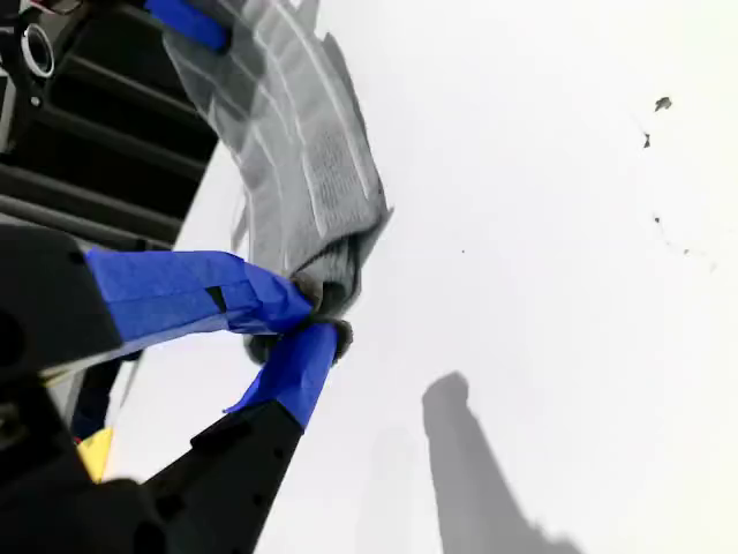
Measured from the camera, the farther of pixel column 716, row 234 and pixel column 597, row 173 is pixel column 597, row 173.
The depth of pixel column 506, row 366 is 136 millimetres.
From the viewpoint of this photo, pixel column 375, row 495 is 168 millimetres away.
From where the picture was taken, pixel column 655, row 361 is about 104 millimetres away.
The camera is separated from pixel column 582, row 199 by 130 millimetres.
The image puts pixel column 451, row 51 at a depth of 206 millimetres.
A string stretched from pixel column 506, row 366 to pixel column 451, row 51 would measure 132 millimetres.
